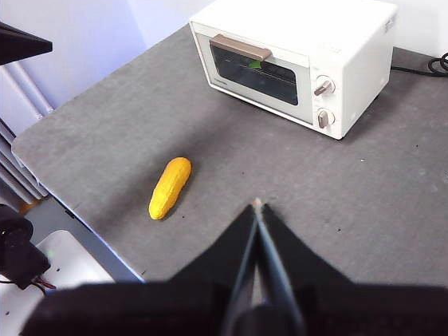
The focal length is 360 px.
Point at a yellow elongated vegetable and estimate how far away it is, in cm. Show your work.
Pixel: (170, 186)
Edges: (152, 219), (184, 157)
Apparent size = sqrt((184 - 152)^2 + (219 - 157)^2) = 70 px
Actual size ≈ 13.0 cm
Distance from the camera = focal length * actual size / apparent size = 360 * 13.0 / 70 = 66.9 cm
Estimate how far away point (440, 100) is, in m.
0.760
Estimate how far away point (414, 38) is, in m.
0.859
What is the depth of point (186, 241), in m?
0.623
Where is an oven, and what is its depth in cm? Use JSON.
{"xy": [296, 52], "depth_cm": 61.1}
